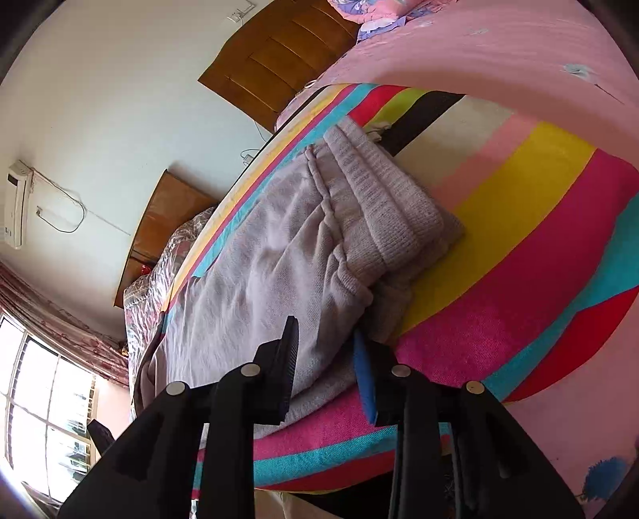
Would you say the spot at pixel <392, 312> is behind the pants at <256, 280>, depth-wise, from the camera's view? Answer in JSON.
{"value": false}
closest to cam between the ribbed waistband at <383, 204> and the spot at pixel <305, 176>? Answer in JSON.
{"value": "ribbed waistband at <383, 204>"}
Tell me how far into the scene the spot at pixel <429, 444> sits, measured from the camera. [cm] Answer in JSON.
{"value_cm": 4.7}
